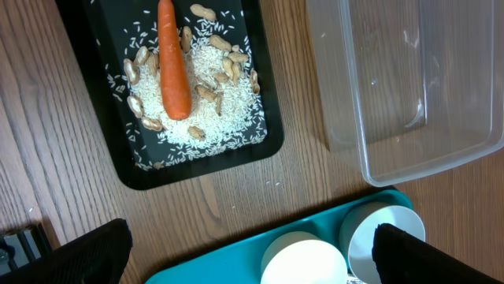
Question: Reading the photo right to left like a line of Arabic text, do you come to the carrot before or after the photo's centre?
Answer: after

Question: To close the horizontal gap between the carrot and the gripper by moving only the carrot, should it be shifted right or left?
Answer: right

